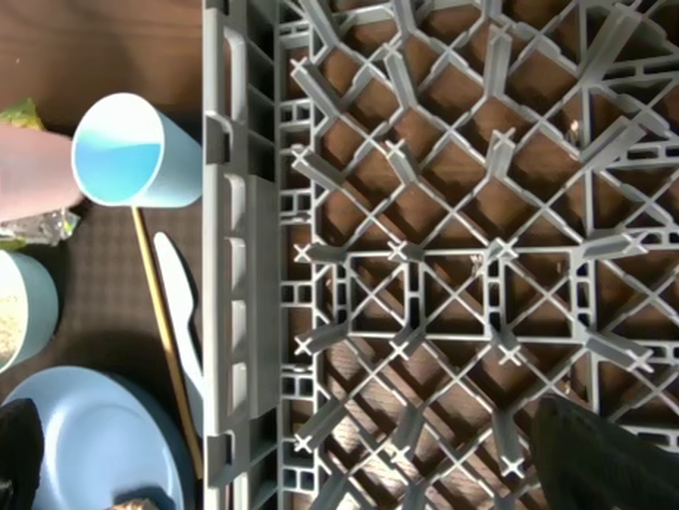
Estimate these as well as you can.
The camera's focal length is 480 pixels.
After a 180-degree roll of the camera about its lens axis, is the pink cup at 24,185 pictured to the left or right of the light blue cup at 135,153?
Right.

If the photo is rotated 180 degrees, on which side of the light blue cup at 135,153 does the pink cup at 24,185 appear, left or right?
Right.

